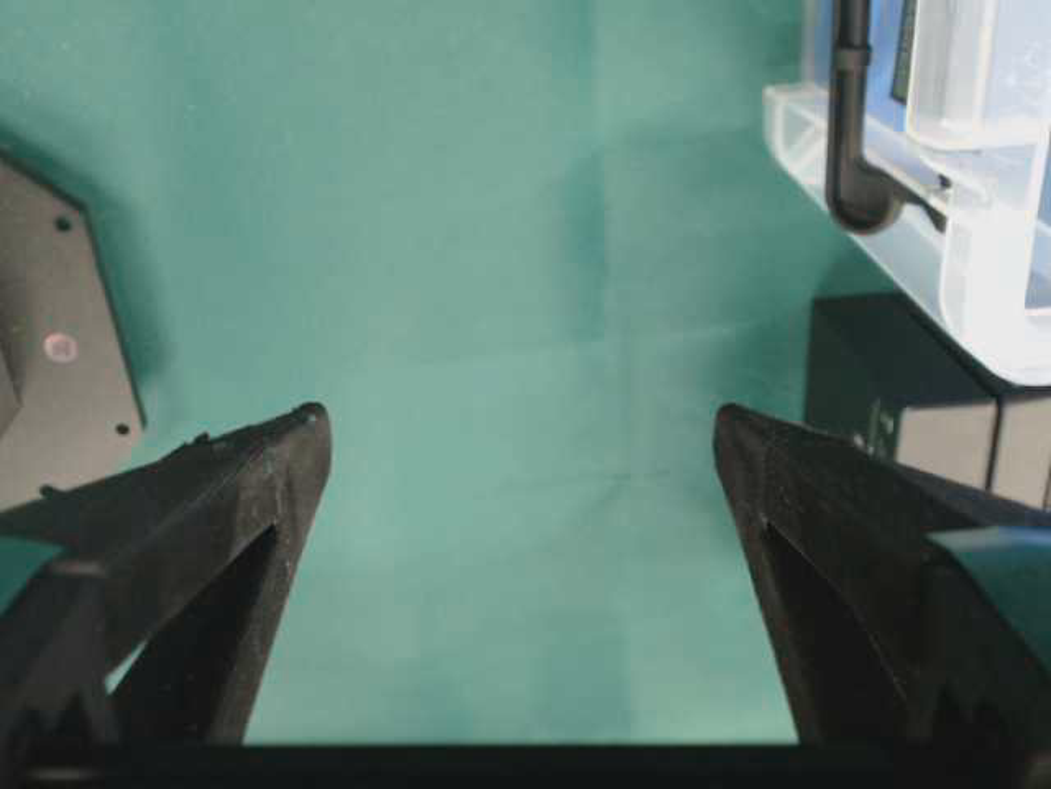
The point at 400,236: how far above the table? Its height is 0.0 inches.
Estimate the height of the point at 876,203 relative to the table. It's 4.1 inches up.
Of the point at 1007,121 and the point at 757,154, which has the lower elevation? The point at 757,154 is lower.
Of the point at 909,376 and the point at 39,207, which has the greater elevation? The point at 909,376 is higher.
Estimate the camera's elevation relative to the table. The camera is at 14.2 inches.
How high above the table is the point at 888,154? It's 4.2 inches up.
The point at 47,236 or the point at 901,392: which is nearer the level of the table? It's the point at 47,236.
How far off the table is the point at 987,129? It's 6.2 inches up.
